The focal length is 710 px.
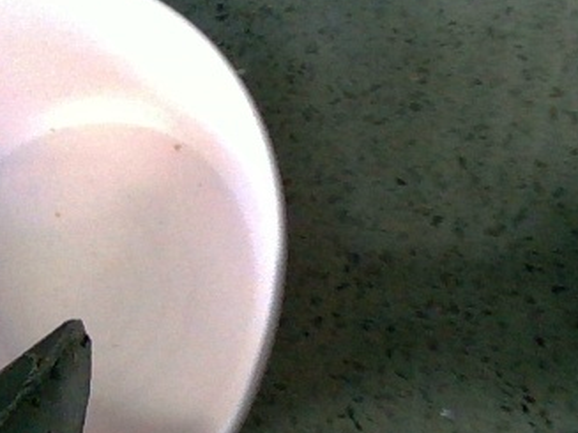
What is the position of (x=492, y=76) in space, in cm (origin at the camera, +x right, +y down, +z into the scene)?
(4.8, -3.3, 16.2)

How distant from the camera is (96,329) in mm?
163

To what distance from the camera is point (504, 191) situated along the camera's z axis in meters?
0.153

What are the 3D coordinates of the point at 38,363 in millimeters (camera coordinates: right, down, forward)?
(-31, 18, 90)

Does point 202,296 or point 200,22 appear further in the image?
point 200,22

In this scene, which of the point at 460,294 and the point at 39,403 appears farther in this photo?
the point at 460,294

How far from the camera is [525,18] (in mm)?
164

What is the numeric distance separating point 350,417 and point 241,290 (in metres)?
0.036

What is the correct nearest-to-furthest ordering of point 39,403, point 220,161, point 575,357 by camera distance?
point 39,403 < point 575,357 < point 220,161

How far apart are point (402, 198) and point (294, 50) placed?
1.86 inches

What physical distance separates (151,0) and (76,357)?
6.4 cm

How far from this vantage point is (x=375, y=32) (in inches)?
6.72

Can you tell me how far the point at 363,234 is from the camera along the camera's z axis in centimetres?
15.7

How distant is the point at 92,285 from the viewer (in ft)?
0.545

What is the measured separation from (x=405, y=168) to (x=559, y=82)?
0.041 meters

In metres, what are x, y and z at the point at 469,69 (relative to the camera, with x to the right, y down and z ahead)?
(0.043, -0.035, 0.163)

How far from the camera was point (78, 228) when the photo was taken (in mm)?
171

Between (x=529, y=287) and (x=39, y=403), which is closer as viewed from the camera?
(x=39, y=403)

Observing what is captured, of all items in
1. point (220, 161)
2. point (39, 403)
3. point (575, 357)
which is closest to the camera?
point (39, 403)

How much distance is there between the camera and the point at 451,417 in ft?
0.469

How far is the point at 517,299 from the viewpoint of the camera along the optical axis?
0.147 m

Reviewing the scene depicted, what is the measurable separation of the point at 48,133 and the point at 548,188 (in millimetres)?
122
